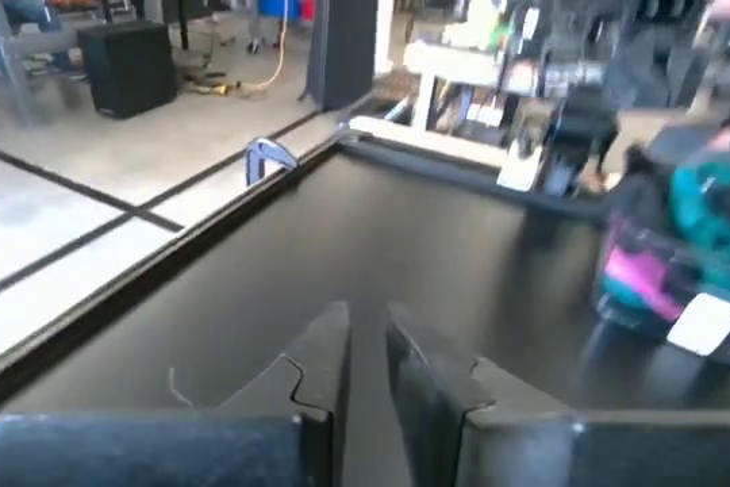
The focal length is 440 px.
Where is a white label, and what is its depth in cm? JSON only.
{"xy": [711, 315], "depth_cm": 41.1}
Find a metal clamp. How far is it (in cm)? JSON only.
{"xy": [264, 149], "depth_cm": 70.1}
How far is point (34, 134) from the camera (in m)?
3.090
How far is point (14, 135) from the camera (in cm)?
304.0
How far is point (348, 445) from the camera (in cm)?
33.0
